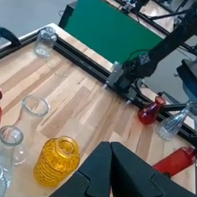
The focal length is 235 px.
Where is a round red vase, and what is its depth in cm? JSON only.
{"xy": [149, 113], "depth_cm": 81.5}
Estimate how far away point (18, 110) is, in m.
0.609
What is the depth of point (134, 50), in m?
1.790
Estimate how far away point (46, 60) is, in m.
0.815
